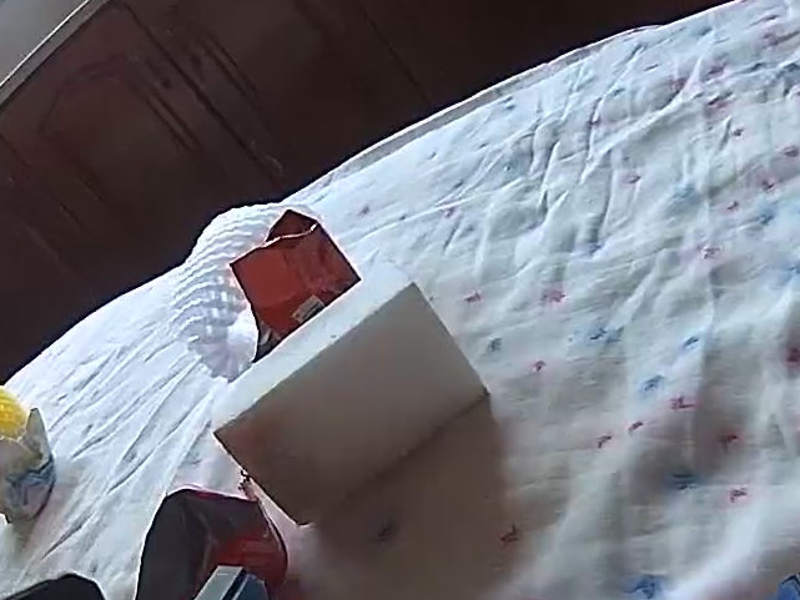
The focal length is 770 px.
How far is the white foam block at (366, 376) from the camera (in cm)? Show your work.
Physical size ≈ 7.4 cm
Edges: (244, 469), (441, 321)
Size in the image = √((441 - 244)² + (469 - 321)²) = 246 px
Depth = focal length × physical size / size in the image = 770 × 7.4 / 246 = 23.2 cm
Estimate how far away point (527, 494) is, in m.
0.203
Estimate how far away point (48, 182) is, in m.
1.218
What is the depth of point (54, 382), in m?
0.544
